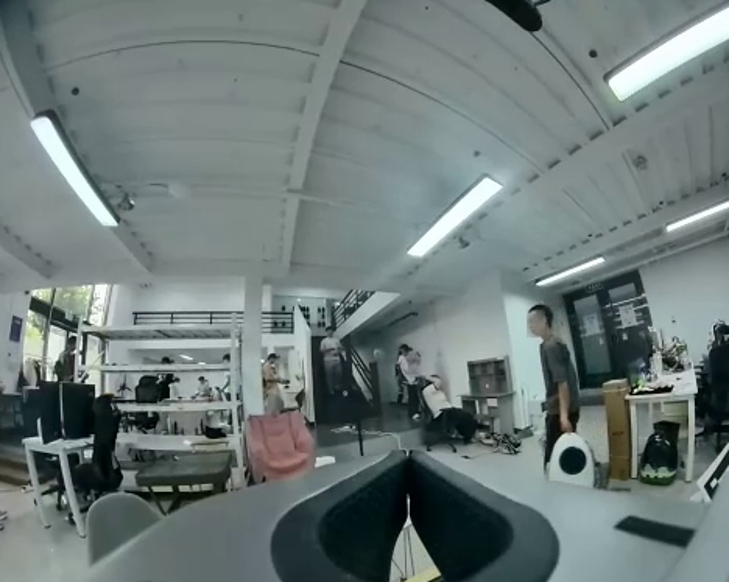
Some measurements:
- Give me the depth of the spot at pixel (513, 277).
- 12.7 feet
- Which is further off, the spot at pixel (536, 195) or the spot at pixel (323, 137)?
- the spot at pixel (536, 195)
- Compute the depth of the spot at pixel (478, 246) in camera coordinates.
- 10.3 feet
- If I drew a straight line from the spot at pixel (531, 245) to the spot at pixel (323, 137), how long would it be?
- 10.2 feet
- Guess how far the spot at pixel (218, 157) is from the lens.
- 5.7 feet
